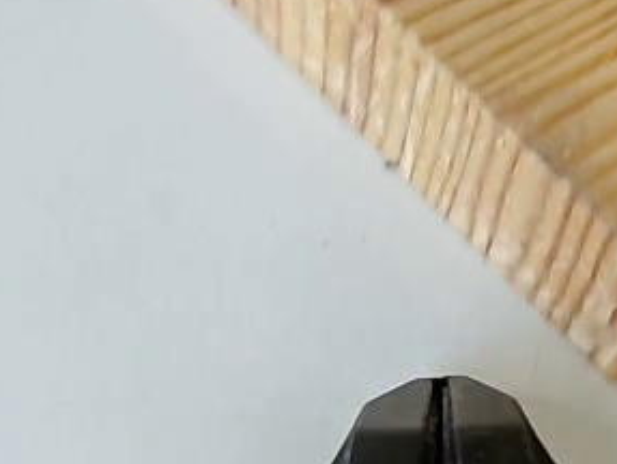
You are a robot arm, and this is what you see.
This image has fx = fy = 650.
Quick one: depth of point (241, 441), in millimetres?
Approximately 94 mm.
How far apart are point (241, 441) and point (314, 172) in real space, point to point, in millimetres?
~50 mm
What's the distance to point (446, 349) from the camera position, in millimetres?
Point (446, 349) sits about 102 mm away.
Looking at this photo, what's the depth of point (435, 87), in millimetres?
Point (435, 87) sits about 107 mm away.
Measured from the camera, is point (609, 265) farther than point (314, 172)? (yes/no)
no
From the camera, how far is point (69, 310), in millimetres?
Approximately 106 mm.
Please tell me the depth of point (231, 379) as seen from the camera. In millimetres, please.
The depth is 100 mm.
